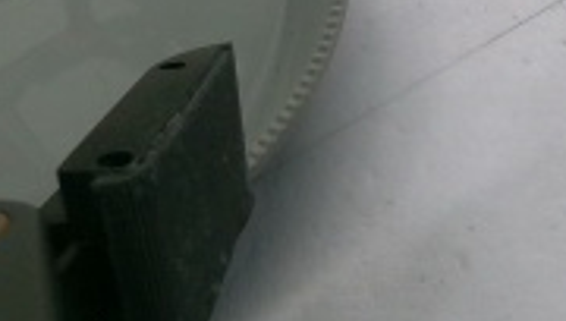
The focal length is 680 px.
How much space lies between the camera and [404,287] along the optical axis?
0.477 feet

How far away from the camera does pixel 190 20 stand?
0.187m

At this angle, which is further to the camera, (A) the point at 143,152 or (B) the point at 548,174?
(B) the point at 548,174

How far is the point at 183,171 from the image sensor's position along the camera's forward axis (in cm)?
8.9

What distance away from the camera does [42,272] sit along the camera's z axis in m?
0.074

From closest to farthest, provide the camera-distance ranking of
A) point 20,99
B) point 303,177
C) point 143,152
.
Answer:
point 143,152, point 303,177, point 20,99

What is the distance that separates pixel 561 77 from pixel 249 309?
9.2cm

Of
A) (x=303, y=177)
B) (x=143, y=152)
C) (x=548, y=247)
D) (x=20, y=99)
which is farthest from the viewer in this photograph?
(x=20, y=99)

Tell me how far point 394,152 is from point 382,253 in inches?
0.98

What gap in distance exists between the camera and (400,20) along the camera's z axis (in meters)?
0.176

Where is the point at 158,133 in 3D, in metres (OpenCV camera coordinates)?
(-0.014, -0.003, 0.086)

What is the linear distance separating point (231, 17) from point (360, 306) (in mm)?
84

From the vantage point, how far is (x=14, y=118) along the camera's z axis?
0.602 ft

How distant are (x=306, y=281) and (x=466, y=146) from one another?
0.158 feet

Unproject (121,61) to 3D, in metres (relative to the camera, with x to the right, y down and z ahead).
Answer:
(-0.040, -0.025, 0.185)

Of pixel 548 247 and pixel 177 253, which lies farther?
pixel 548 247

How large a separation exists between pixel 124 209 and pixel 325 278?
0.260 feet

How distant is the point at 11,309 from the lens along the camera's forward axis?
0.227 ft

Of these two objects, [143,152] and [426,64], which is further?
[426,64]

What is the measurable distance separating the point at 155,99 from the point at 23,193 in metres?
0.091

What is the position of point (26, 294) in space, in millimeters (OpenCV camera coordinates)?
(-24, 13, 71)

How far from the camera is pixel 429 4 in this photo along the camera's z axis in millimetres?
176

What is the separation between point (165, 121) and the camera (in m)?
0.088
